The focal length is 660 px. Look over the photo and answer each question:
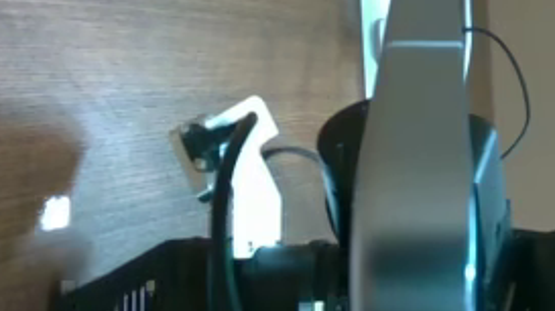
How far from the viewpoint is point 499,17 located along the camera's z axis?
951 millimetres

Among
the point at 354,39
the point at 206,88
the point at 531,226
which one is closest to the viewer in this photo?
the point at 206,88

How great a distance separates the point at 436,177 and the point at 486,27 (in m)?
0.95

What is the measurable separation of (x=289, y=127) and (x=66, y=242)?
0.21 metres

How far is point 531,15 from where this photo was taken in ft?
3.03

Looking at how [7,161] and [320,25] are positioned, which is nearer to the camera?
[7,161]

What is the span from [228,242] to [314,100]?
0.28 m

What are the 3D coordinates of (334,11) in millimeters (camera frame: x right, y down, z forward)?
(52, -129, 590)

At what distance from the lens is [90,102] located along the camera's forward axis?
15.20 inches

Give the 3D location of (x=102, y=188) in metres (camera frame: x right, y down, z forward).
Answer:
(-0.093, 0.017, 0.393)

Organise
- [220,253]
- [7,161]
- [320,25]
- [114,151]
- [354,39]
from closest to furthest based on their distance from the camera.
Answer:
[220,253]
[7,161]
[114,151]
[320,25]
[354,39]

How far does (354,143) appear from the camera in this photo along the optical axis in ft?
0.84

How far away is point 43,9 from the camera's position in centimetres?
36.4

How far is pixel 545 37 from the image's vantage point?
91.4cm

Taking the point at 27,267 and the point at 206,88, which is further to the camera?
the point at 206,88

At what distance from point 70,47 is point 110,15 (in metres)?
0.03

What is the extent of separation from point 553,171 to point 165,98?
0.69 metres

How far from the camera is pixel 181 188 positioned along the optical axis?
0.44 m

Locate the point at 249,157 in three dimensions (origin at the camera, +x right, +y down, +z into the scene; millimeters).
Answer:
(-12, 1, 331)

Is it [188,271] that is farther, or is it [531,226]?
[531,226]

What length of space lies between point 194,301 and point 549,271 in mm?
155

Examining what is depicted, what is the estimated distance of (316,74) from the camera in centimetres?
56.8

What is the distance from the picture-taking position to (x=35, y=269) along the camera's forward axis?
36.1 cm
